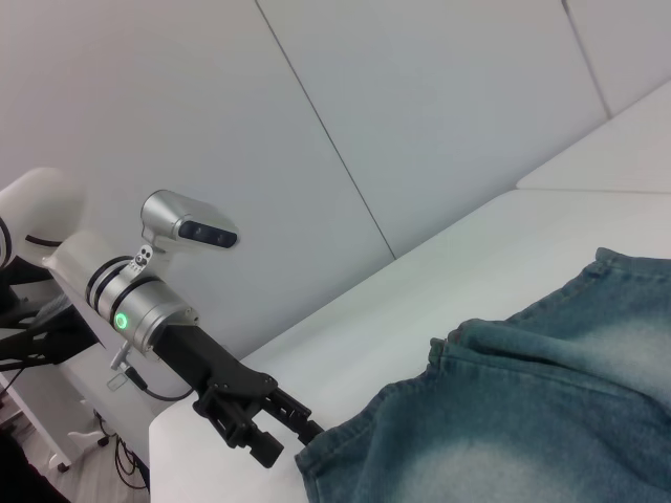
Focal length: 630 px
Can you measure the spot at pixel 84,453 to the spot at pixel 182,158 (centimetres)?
228 cm

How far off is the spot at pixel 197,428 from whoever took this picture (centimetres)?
72 cm

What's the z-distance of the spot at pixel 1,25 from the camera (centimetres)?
71 cm

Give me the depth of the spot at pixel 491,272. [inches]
27 in

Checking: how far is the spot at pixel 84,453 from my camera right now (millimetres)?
2674 mm

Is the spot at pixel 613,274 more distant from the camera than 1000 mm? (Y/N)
N

